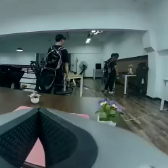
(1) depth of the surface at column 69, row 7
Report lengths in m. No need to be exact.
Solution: 2.6 meters
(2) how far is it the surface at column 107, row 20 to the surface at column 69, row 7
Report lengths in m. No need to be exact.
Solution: 1.2 meters
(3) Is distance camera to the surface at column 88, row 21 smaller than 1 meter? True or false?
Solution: False
